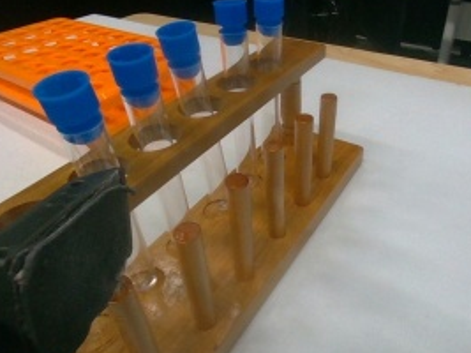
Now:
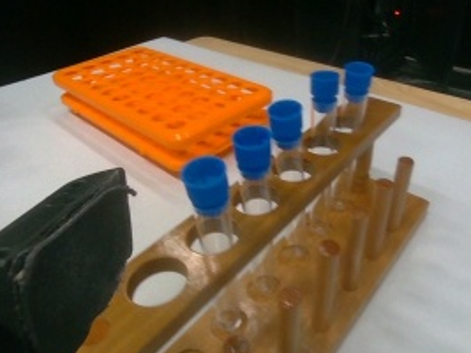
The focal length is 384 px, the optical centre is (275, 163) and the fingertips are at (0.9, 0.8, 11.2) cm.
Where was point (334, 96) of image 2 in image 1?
[242, 26]
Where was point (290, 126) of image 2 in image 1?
[183, 47]
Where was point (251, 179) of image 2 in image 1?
[140, 106]
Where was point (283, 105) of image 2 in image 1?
[174, 25]
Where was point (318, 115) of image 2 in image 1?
[229, 50]
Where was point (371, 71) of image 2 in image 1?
out of view
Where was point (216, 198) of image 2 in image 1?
[81, 115]
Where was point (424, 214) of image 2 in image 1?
[358, 161]
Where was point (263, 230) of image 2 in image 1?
[160, 165]
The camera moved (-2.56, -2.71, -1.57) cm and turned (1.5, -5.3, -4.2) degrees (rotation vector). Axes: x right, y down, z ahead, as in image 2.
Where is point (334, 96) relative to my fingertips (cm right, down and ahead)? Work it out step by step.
Match in image 1: (242, 26)
Lens distortion: small
Corrected for the turn = (242, 26) rotated by (-1.5, 5.3, 4.2) degrees = (287, 37)
Shift in y = 37 - 96 = -59 px
Pixels from centre = 37 - 163 = -126 px
Depth = (focal length * move down - pixels from centre * move ahead) / shift = (384 * (-2.71) - (-126) * (-1.57)) / (-59) = (-1040.64 - 197.82) / (-59) = -1238.46 / (-59) = 21.0 cm
Right of the camera = (x - centre x) * depth / focal length = (334 - 275) * 21.0 / 384 = 3.2 cm
Down from the camera = (y - centre y) * depth / focal length = (96 - 163) * 21.0 / 384 = -3.7 cm
From the fingertips = (right, down, depth) - fingertips = (3.2, -3.7, 21.0) - (0.9, 0.8, 11.2) = (2.3, -4.5, 9.8) cm
Between the fingers? no
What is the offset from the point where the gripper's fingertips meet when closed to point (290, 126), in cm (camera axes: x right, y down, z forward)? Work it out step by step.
Match in image 1: (183, 47)
Lens distortion: small
Corrected for the turn = (183, 47) rotated by (-1.5, 5.3, 4.2) degrees = (228, 55)
Shift in y = 55 - 126 = -71 px
Pixels from centre = 55 - 163 = -108 px
Depth = (focal length * move down - pixels from centre * move ahead) / shift = (384 * (-2.71) - (-108) * (-1.57)) / (-71) = (-1040.64 - 169.56) / (-71) = -1210.2 / (-71) = 17.0 cm
Right of the camera = (x - centre x) * depth / focal length = (290 - 275) * 17.0 / 384 = 0.7 cm
Down from the camera = (y - centre y) * depth / focal length = (126 - 163) * 17.0 / 384 = -1.6 cm
From the fingertips = (right, down, depth) - fingertips = (0.7, -1.6, 17.0) - (0.9, 0.8, 11.2) = (-0.2, -2.4, 5.8) cm
Between the fingers? no
